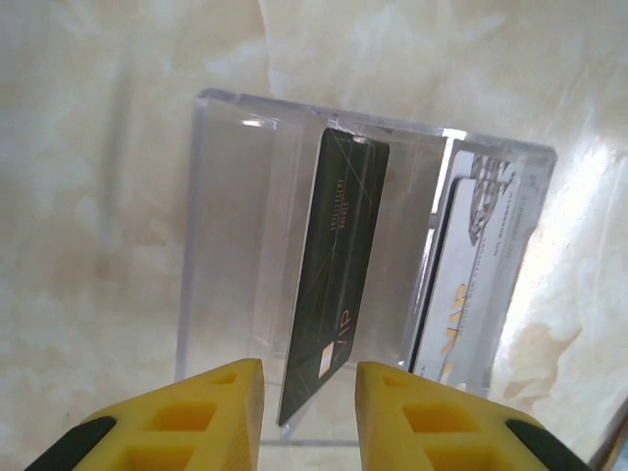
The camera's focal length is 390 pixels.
How much is the distance from the tray @ (225, 226) to the dark card @ (338, 265)?
A: 5.9 inches
B: 2.6 inches
C: 3.9 inches
B
Let me know the depth of the tray @ (225, 226).
A: 1.7 inches
B: 6.5 inches
C: 3.3 inches
D: 12.6 inches
B
Distance of the dark card @ (338, 265) from the lens?
A: 9.1 inches
B: 17.8 inches
C: 4.6 inches
C
Can you tell how far the point at (116, 62) is from the camera?
A: 2.9 inches
B: 1.4 inches
C: 12.2 inches
D: 5.9 inches
D
